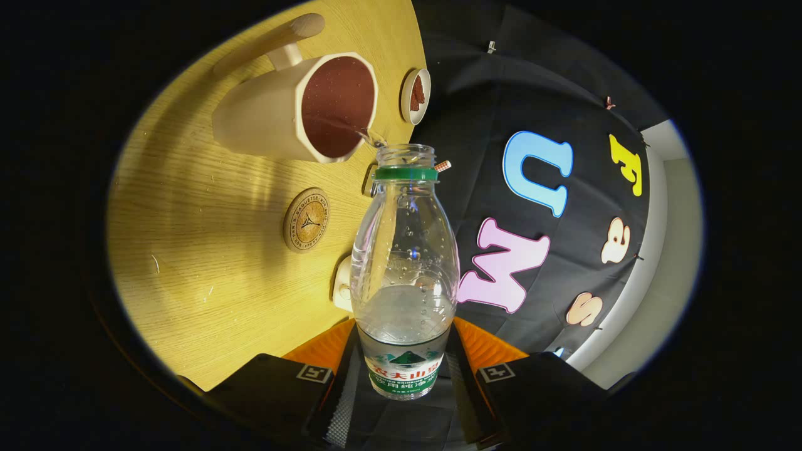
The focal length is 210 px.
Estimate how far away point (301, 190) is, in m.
0.234
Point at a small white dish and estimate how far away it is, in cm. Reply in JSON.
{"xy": [413, 116], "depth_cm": 52.0}
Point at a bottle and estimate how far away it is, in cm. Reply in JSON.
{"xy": [405, 262], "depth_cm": 9.1}
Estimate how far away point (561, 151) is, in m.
0.547
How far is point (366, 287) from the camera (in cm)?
9.6
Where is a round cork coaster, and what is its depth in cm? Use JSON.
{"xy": [304, 218], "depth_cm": 24.5}
